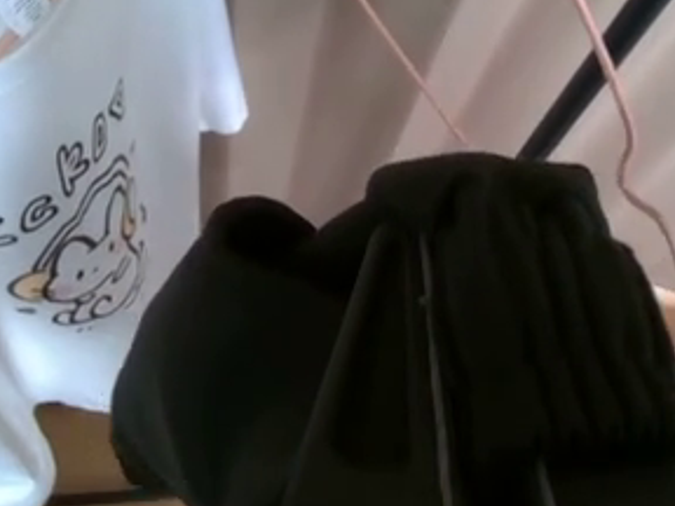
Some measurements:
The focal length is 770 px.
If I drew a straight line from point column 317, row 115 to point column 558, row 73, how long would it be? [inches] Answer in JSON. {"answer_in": 11.7}
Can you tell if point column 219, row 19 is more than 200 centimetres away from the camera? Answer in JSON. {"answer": false}
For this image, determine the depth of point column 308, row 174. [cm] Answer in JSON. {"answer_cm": 109.0}
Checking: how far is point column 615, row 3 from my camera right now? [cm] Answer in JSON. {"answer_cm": 80.0}
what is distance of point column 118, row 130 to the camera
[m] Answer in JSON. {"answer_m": 0.641}
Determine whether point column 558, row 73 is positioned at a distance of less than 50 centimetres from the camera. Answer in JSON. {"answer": false}
